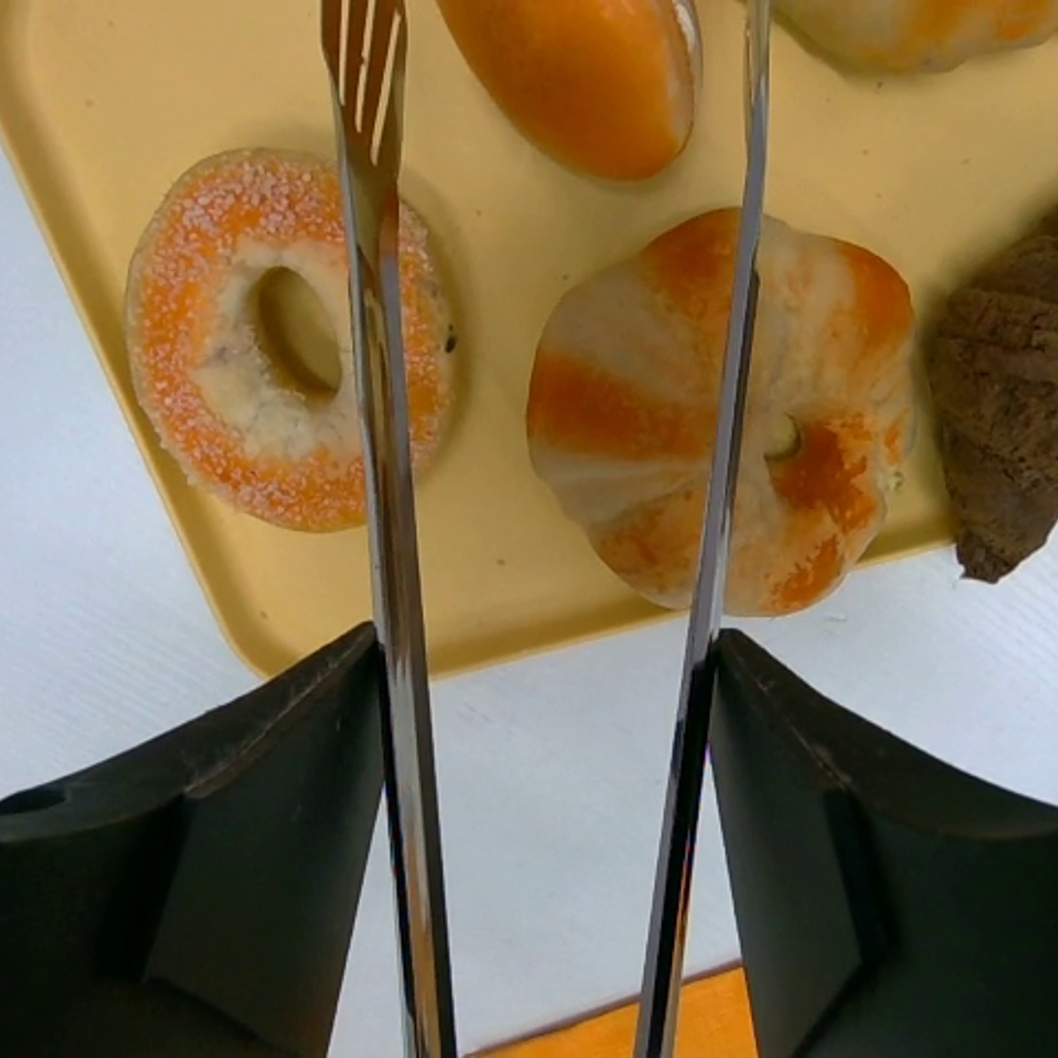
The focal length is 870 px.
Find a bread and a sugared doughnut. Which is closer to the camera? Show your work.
Bread: at (596, 78), depth ~ 19.2 cm
Sugared doughnut: at (272, 441), depth ~ 21.8 cm
Comparison: 19.2 < 21.8
Answer: bread
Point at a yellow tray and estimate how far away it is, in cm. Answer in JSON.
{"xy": [104, 93], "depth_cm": 22.0}
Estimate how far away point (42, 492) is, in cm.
25.7
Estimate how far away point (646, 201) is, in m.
0.23
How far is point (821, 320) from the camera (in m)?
0.21
